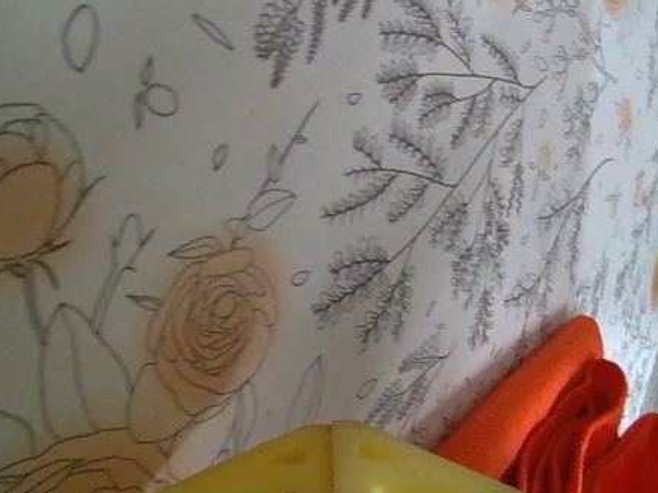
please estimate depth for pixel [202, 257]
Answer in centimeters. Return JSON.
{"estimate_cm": 9.5}
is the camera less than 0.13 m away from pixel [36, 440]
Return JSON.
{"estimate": true}
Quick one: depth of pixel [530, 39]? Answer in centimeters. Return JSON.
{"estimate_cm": 17.6}
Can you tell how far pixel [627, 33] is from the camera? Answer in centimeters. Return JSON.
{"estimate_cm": 24.7}
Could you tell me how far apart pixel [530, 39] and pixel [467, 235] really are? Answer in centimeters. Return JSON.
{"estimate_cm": 6.5}
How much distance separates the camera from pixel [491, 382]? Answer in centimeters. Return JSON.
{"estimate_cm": 18.6}
